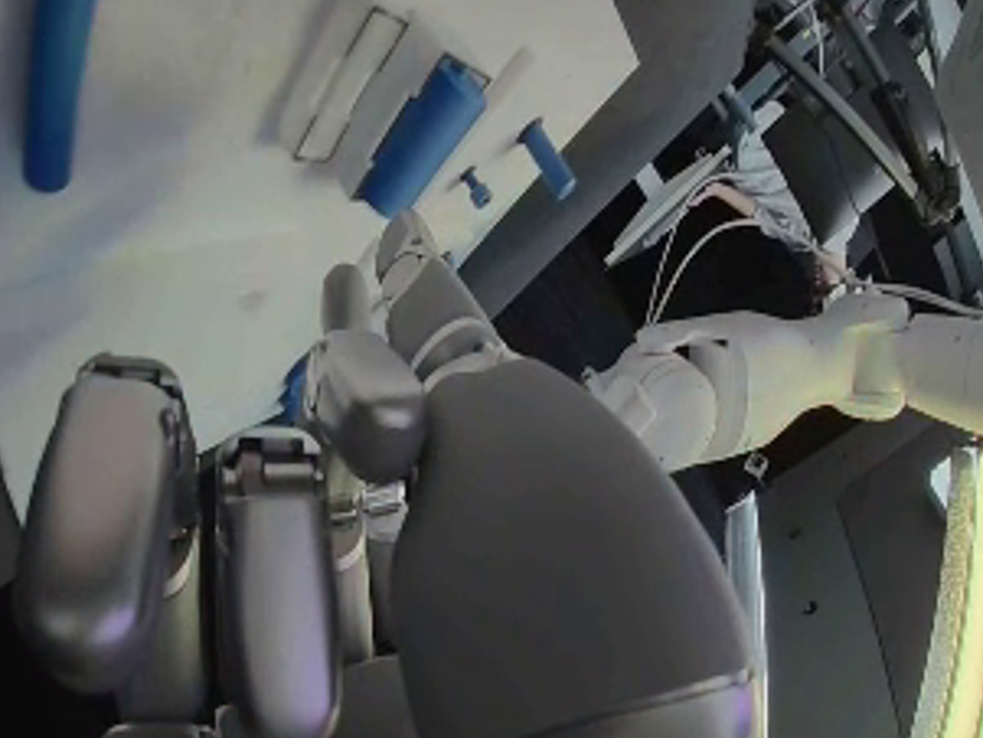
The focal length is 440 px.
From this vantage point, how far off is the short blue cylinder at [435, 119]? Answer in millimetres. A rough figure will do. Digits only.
155
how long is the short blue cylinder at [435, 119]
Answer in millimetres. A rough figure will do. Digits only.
59
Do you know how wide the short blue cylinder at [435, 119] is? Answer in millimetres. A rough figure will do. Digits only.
23
